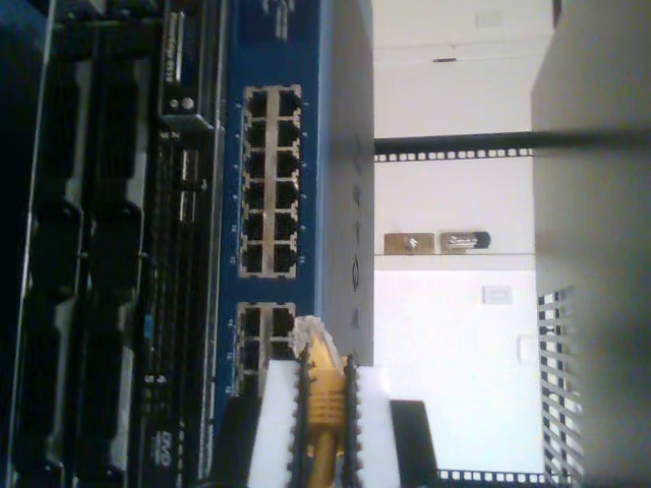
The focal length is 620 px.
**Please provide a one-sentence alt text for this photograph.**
A gripper holds a yellow-orange network cable connector in front of a blue network switch mounted beside other rack equipment.

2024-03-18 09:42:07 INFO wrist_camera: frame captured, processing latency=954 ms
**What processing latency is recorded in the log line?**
The recorded processing latency is 954 ms.

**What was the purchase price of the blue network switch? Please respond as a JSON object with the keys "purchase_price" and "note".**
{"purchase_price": null, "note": "The purchase price cannot be determined from the photo."}

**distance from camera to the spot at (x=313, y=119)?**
about 27.3 centimetres

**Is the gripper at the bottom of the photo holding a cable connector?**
Yes, the gripper is holding a cable connector between its jaws.

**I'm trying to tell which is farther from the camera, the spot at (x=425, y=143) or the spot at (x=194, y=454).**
the spot at (x=425, y=143)

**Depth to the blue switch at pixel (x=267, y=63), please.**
about 27.7 centimetres

